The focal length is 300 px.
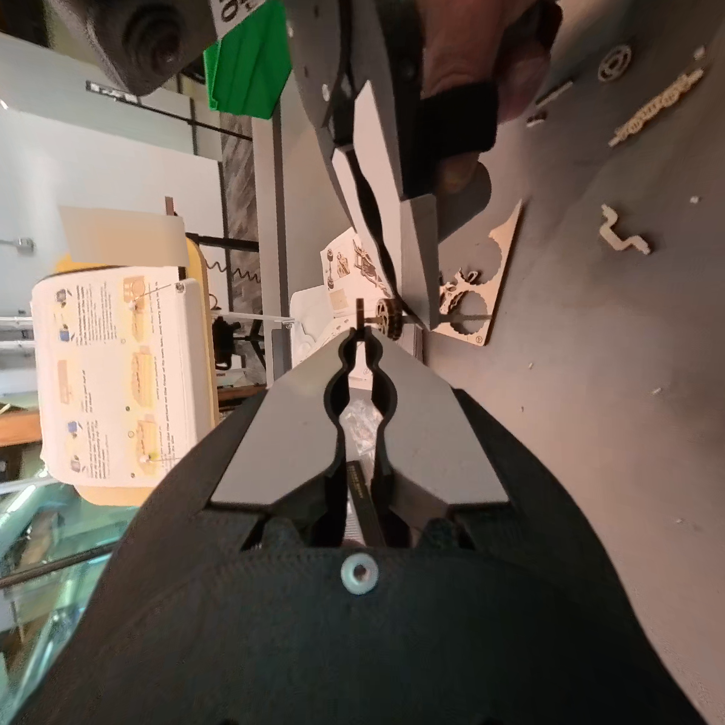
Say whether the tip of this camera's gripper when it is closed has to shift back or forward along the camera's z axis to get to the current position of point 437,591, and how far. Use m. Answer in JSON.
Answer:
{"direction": "back", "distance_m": 0.105}

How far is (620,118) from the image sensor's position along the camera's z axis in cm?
14.7

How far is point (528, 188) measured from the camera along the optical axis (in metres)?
0.18

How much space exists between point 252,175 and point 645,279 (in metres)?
3.72

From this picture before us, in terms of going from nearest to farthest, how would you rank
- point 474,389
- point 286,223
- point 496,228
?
point 496,228
point 474,389
point 286,223

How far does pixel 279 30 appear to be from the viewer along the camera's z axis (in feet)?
1.32

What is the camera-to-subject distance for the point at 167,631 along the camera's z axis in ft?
0.14

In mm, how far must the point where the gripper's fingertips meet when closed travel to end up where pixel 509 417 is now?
127

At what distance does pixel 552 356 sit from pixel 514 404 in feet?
0.13

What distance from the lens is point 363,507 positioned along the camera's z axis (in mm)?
362

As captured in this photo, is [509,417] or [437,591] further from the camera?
[509,417]

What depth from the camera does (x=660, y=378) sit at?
0.14m

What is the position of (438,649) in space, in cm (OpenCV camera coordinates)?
(1.0, 3.9, 4.1)

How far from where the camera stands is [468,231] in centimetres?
22.3

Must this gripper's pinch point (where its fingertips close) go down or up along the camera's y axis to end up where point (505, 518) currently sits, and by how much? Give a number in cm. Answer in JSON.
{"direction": "down", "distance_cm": 4.7}

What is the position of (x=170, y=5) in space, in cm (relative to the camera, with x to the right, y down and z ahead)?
(-6.5, -12.2, 10.4)

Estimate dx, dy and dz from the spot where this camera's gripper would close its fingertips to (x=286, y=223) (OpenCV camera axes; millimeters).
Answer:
(-134, -229, 385)

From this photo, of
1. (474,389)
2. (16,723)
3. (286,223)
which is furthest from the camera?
(286,223)

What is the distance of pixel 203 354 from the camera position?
36.3 centimetres

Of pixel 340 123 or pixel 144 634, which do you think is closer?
pixel 144 634

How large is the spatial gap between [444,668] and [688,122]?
210 mm

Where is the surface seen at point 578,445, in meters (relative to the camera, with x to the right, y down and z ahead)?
(0.124, 0.047, 0.174)

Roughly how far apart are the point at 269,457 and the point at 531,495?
0.194 feet

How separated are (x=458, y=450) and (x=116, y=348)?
0.47 m

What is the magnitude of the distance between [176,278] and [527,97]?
37.2 centimetres

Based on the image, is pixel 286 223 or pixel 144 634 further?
pixel 286 223

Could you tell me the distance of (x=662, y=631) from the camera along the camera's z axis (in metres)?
0.15
